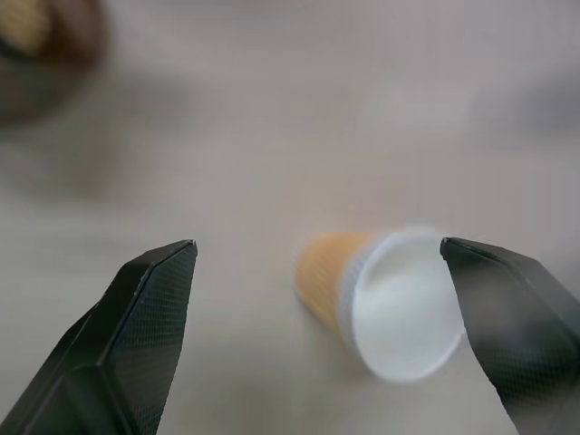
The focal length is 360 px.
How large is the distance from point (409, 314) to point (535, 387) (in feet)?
0.45

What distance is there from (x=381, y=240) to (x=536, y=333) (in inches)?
4.36

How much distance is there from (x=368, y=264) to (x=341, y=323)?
1.24 inches

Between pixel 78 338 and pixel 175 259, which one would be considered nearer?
pixel 78 338

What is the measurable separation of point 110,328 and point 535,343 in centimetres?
7.7

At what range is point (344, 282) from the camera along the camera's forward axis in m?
0.17

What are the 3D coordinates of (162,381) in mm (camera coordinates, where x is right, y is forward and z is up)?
(-26, 75, -35)

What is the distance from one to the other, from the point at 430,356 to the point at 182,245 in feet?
0.54

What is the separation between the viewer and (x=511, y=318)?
0.07m

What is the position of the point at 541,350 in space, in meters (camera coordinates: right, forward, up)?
(0.047, 0.065, -0.024)

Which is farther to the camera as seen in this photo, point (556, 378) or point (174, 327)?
point (174, 327)

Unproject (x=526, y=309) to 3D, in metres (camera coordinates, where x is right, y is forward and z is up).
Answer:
(0.047, 0.068, -0.018)

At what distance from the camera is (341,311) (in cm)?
17.0

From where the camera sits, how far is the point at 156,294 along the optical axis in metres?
0.07

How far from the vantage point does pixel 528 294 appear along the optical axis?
2.67 inches

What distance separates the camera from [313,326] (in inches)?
9.64

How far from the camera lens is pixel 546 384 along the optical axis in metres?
0.06

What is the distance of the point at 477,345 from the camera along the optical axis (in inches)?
3.32

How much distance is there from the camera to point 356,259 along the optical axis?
0.17 metres

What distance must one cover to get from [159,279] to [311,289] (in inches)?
5.62
